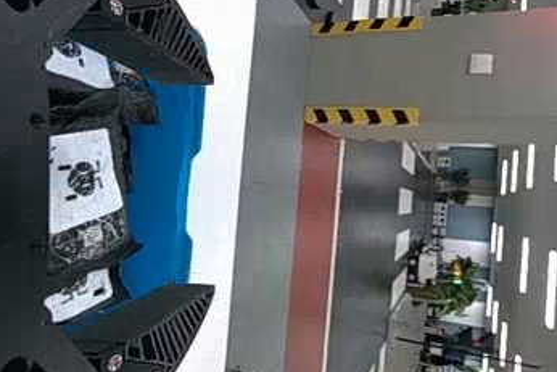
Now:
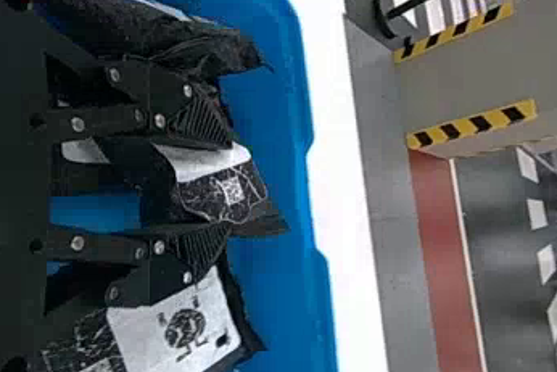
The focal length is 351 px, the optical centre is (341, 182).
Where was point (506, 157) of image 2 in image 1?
[393, 147]
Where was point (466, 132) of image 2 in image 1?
[359, 121]
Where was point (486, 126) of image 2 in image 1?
[377, 120]
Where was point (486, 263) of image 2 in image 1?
[352, 236]
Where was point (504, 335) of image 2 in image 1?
[352, 297]
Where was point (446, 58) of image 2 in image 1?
[356, 47]
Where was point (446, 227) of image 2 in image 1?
[323, 200]
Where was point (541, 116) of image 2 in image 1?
[421, 126]
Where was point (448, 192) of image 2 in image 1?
[333, 169]
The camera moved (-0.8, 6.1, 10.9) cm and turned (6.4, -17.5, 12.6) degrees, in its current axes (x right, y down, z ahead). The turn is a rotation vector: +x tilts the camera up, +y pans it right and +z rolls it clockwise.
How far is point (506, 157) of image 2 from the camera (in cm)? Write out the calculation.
Same point in image 1: (393, 147)
Lens distortion: small
With the camera's turn undone = (393, 147) rotated by (-6.4, 17.5, -12.6) degrees = (504, 161)
Shift in y = 161 - 157 = 4 px, too small to triangulate
Depth by eye ≈ 530.0 cm
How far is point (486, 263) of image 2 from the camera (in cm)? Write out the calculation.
Same point in image 1: (352, 236)
Lens distortion: small
With the camera's turn undone = (352, 236) rotated by (-6.4, 17.5, -12.6) degrees = (482, 265)
Shift in x = 482 - 486 = -4 px, too small to triangulate
Depth by eye ≈ 358.1 cm
